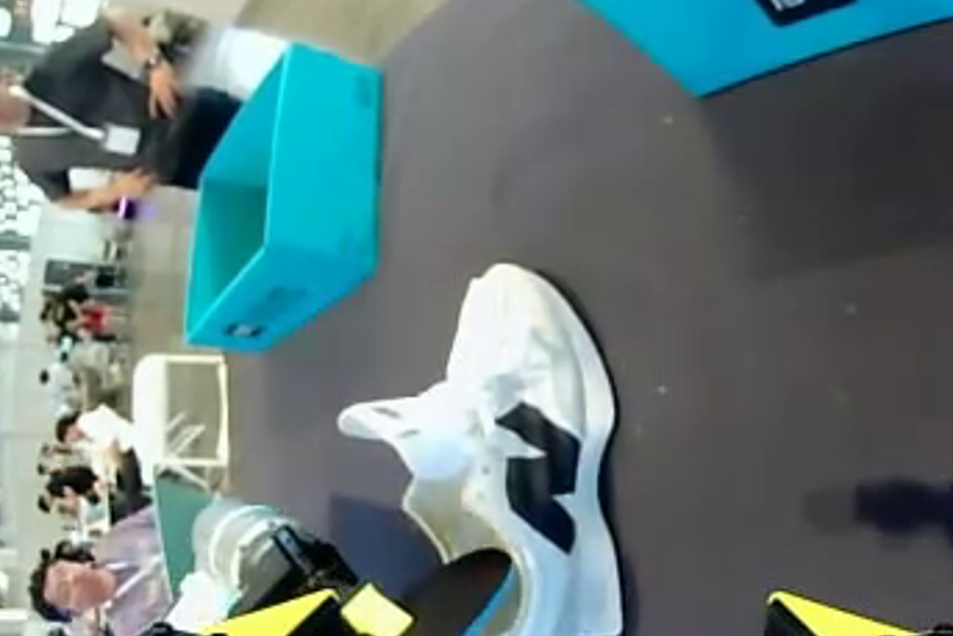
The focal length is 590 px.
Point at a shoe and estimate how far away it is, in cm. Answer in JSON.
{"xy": [501, 445], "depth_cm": 36.0}
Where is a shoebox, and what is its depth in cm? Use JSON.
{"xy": [290, 179], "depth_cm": 55.3}
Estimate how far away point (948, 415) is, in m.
0.26
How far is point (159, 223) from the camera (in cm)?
544.2
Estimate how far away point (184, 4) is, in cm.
443.6
